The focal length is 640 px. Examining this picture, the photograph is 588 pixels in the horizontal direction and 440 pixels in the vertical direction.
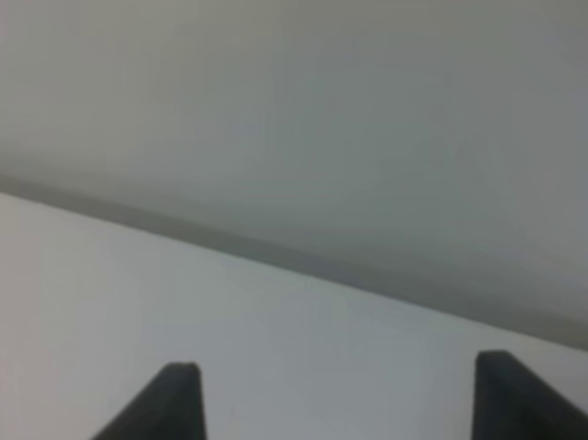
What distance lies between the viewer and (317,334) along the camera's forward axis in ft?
1.593

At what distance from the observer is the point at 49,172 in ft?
1.985

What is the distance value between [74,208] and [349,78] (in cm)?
35.3

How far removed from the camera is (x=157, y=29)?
42.7cm

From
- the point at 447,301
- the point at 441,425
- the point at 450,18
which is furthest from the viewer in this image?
the point at 447,301

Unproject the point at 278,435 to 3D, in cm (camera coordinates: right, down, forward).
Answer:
(-1.1, 14.6, 43.6)

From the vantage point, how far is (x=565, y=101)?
36.4cm

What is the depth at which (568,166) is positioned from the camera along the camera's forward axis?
40.0cm

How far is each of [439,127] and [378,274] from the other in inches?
7.28

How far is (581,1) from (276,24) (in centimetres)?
17.0

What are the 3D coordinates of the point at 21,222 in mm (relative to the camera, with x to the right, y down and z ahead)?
(-232, 2, 558)

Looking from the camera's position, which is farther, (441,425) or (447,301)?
(447,301)

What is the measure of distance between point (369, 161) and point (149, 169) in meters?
0.200

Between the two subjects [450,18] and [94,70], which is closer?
[450,18]

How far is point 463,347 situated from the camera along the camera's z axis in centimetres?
47.6

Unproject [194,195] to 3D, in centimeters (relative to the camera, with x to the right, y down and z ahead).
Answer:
(-8.7, -2.1, 55.8)

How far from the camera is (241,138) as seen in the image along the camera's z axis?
48.0 centimetres

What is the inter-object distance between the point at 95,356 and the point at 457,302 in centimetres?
29.7

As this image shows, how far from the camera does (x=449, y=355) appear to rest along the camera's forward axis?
1.548 feet

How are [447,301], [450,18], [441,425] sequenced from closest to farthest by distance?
[450,18] → [441,425] → [447,301]

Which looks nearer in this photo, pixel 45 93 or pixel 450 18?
pixel 450 18

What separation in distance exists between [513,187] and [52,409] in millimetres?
348

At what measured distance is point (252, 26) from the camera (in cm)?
39.8
